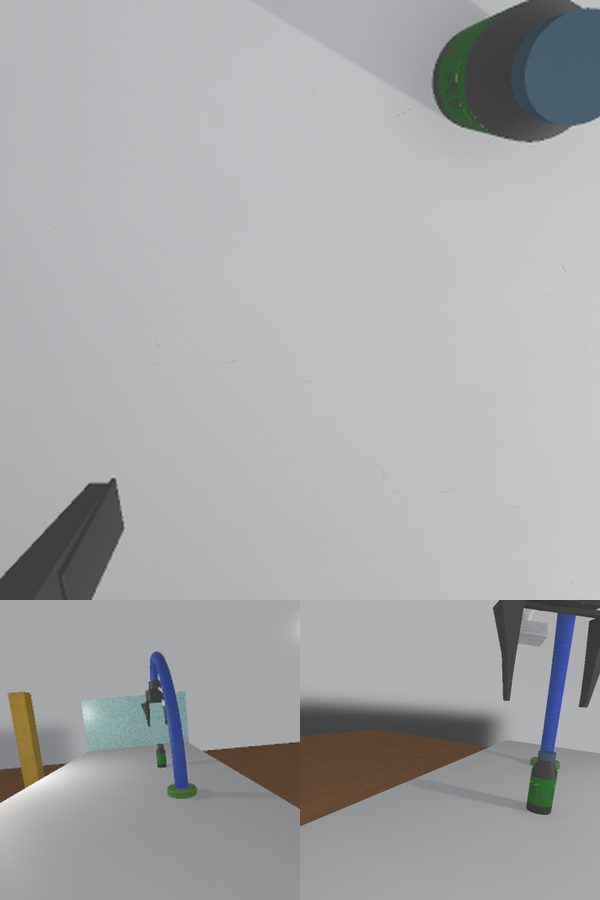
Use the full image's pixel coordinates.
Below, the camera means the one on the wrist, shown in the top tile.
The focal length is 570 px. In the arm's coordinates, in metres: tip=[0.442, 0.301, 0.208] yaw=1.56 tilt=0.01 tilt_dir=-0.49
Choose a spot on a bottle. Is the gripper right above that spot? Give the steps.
Bottle: at (533, 70)
Where the gripper would land: (343, 258)
Error right in the picture: about 0.049 m
Error up in the picture: about 0.085 m
Picture right, in the arm's axes = (cos(yaw), sin(yaw)) = (cos(1.56), sin(1.56)) = (0.011, 1.000)
Picture up, in the arm's axes = (-sin(yaw), cos(yaw)) = (-1.000, 0.011)
Move = error right * picture right + error up * picture up = 0.049 * (0.011, 1.000) + 0.085 * (-1.000, 0.011) = (-0.084, 0.050) m
New position = tip + move = (0.442, 0.301) + (-0.084, 0.050) = (0.358, 0.351) m
Length of the move = sqrt((-0.084)^2 + 0.050^2) = 0.098 m
Lined up (within 0.02 m)? 0.098 >= 0.02, so no
